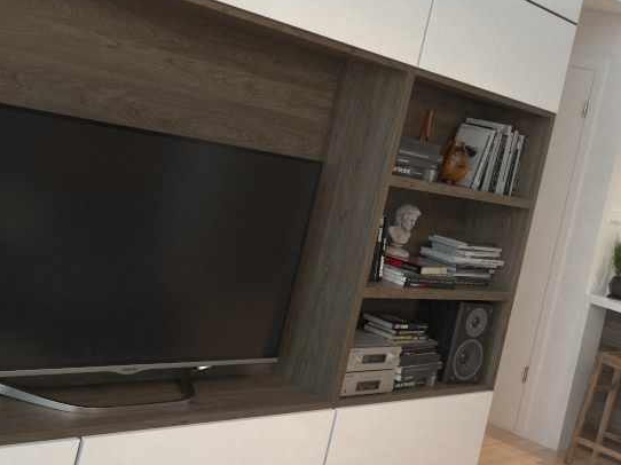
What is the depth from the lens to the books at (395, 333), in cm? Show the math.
Edges: (364, 327), (425, 339)
True size across the view ≈ 24.5 cm
Apparent size = √((425 - 364)² + (339 - 327)²) = 62 px
Focal length ≈ 1020 px
Distance from the camera = focal length × true size / apparent size = 1020 × 24.5 / 62 = 403.1 cm
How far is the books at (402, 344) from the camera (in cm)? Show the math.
Edges: (363, 333), (437, 343)
True size across the view ≈ 29.0 cm
Apparent size = √((437 - 363)² + (343 - 333)²) = 75 px
Distance from the camera = focal length × true size / apparent size = 1020 × 29.0 / 75 = 394.4 cm
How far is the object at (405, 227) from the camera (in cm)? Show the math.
Edges: (409, 203), (394, 256)
True size across the view ≈ 21.5 cm
Apparent size = √((409 - 394)² + (256 - 203)²) = 55 px
Distance from the camera = focal length × true size / apparent size = 1020 × 21.5 / 55 = 398.7 cm
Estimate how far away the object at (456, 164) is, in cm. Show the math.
Edges: (453, 139), (453, 184)
True size across the view ≈ 17.7 cm
Apparent size = 184 - 139 = 45 px
Distance from the camera = focal length × true size / apparent size = 1020 × 17.7 / 45 = 401.2 cm
